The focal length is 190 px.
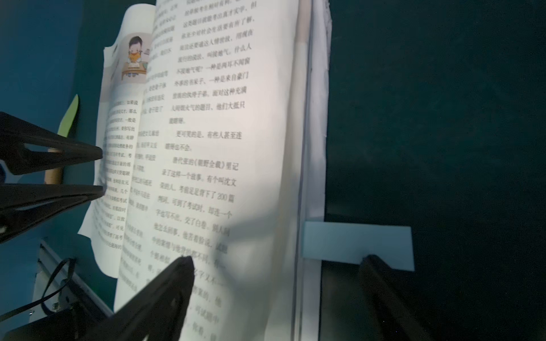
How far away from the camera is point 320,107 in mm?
118

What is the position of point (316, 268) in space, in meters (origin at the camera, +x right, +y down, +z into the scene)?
(0.026, 0.057, 0.111)

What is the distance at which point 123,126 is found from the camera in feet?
0.64

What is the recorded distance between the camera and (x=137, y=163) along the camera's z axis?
15.4cm

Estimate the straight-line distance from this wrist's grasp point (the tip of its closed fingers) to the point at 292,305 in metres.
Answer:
0.04

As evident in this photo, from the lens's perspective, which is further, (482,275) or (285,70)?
(285,70)

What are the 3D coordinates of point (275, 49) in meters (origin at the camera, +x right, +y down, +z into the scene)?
(0.002, -0.064, 0.114)

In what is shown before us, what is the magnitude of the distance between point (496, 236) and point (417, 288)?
3.7cm

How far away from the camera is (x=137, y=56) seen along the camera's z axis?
195 millimetres

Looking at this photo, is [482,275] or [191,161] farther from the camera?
[191,161]

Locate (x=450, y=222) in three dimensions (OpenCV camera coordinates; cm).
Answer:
(7.9, 2.4, 8.5)

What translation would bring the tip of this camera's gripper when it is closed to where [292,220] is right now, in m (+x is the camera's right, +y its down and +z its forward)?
(0.011, -0.018, 0.022)

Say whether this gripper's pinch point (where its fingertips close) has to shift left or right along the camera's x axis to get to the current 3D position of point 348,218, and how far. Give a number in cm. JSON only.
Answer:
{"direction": "right", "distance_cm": 4.2}

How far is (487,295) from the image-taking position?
0.252 ft

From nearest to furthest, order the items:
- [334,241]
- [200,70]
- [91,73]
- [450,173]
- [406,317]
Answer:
[406,317] → [450,173] → [334,241] → [200,70] → [91,73]

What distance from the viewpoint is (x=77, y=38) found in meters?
0.47

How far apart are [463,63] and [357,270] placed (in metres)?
0.11

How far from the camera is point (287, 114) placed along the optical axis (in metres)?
0.11

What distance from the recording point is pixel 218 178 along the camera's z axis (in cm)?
11.8

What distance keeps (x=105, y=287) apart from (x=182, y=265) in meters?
0.25

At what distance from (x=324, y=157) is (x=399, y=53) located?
6.5 cm

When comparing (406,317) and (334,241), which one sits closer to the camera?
(406,317)

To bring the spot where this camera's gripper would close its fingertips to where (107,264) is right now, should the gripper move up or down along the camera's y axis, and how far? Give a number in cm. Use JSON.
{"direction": "down", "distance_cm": 4.7}

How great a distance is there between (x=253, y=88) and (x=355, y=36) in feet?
0.22

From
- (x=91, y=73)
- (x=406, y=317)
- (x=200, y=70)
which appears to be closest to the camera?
(x=406, y=317)

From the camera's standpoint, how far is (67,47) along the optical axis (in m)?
0.46

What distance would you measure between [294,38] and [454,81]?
84mm
